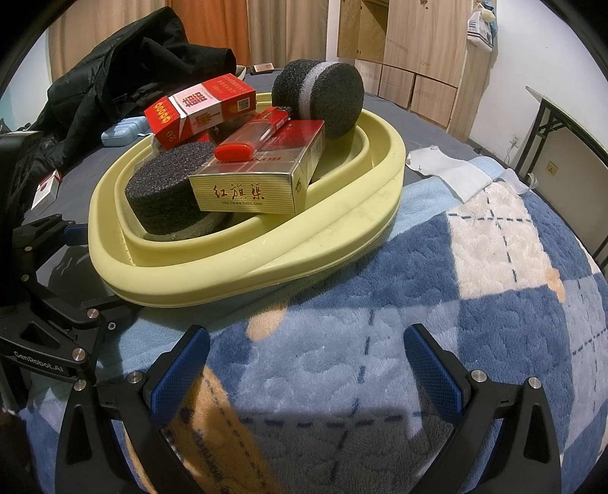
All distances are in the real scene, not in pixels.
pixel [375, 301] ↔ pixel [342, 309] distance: 20 millimeters
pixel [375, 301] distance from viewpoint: 134 millimeters
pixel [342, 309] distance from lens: 130 millimeters
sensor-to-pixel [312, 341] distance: 118 millimeters
